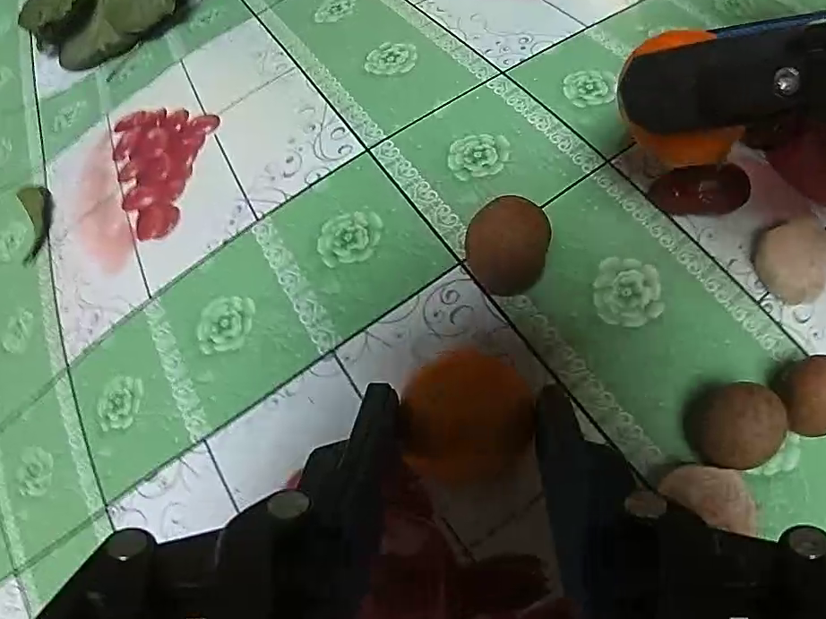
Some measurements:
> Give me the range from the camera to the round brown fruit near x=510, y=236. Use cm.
14
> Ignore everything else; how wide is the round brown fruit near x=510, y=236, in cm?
2
